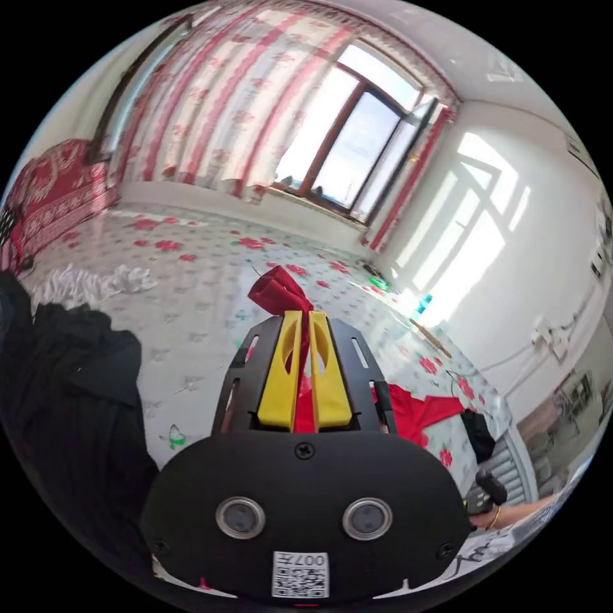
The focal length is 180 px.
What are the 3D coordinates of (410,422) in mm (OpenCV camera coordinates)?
(403, 441, 571)

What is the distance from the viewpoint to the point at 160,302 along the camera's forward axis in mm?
526

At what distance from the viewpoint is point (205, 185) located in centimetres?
118.8

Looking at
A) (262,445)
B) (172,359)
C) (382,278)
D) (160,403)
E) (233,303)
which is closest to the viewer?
(262,445)

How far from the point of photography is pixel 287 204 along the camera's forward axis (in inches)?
62.03

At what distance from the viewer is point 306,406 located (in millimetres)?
469

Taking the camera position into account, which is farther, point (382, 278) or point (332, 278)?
point (382, 278)

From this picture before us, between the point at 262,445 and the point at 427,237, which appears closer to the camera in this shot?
the point at 262,445

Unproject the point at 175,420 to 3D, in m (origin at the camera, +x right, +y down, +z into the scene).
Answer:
(-0.307, 0.246, 0.293)

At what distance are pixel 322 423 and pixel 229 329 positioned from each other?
0.60 m

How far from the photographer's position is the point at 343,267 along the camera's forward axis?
1.82m

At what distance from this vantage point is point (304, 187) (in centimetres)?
171.1

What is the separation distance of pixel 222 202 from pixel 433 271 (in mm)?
2172

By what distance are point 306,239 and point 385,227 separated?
0.95 m

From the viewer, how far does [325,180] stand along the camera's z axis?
1706mm

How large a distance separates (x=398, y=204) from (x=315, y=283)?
4.717ft

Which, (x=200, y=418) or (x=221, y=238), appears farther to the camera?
(x=221, y=238)

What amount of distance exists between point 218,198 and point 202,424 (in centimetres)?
175.9

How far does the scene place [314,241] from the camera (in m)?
1.96

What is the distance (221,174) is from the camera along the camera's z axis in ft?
3.82

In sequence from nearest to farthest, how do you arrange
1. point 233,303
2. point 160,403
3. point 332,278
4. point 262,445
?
point 262,445 < point 160,403 < point 233,303 < point 332,278

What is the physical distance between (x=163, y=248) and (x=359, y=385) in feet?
3.85

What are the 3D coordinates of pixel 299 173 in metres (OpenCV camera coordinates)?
(-0.109, -1.509, 1.604)
